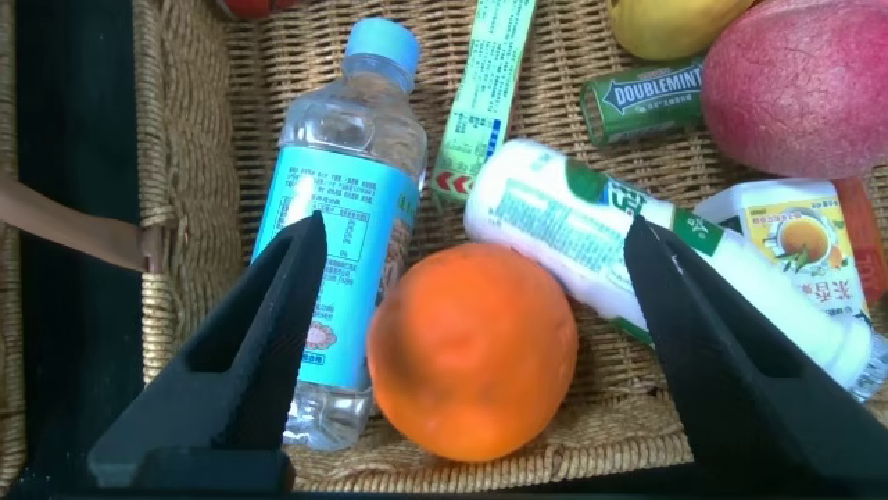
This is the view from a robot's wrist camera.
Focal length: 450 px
Question: For the yellow pear to end up horizontally centred in the image, which way sideways does it need to move?
Answer: left

Question: Which direction, right or left, gets the orange at pixel (473, 328) over to the yellow pear?
Answer: right

Question: I need to know whether the orange at pixel (473, 328) is too wide for fingers that open to 4 centimetres. Is it? Answer yes or no.
Answer: yes

